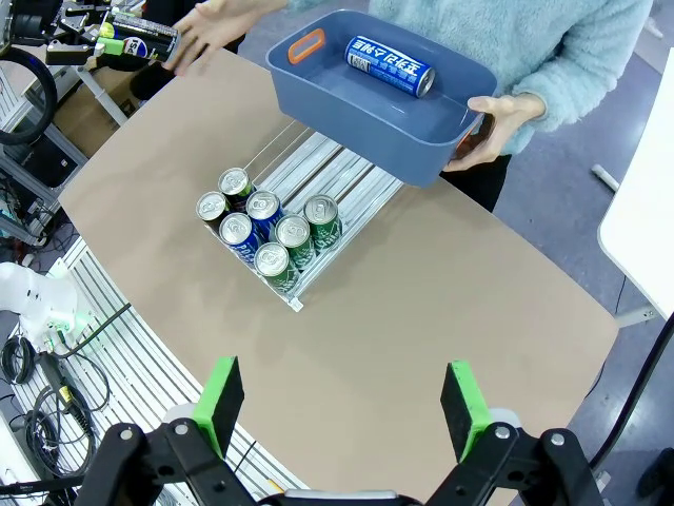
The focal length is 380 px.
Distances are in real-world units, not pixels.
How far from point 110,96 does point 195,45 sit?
1558 millimetres

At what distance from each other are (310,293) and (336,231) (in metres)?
0.13

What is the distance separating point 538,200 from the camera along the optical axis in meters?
1.64

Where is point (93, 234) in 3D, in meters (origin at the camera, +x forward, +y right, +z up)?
(0.738, -0.554, 0.063)

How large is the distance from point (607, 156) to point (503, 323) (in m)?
1.76

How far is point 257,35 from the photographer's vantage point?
6.601 ft

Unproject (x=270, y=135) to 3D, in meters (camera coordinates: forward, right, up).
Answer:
(0.775, -0.143, 0.272)

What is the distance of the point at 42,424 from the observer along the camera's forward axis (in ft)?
2.34

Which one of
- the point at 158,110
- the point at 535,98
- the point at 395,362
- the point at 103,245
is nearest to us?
the point at 535,98

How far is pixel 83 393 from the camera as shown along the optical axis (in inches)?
30.13

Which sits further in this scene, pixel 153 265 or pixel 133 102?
pixel 133 102

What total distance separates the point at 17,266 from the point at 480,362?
3.254 feet

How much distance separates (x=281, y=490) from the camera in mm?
680

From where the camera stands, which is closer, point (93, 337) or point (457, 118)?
point (457, 118)

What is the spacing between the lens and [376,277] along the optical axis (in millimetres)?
665

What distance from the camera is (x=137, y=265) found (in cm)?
70.8

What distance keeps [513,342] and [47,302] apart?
1017 mm

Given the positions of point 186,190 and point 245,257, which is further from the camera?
point 186,190

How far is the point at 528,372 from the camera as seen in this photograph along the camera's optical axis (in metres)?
0.59

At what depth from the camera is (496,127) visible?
1.464ft

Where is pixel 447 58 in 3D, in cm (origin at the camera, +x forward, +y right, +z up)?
(47.4, 15.9, 29.2)

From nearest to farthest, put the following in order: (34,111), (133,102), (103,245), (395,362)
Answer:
(395,362) < (103,245) < (34,111) < (133,102)

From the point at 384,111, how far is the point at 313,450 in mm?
551
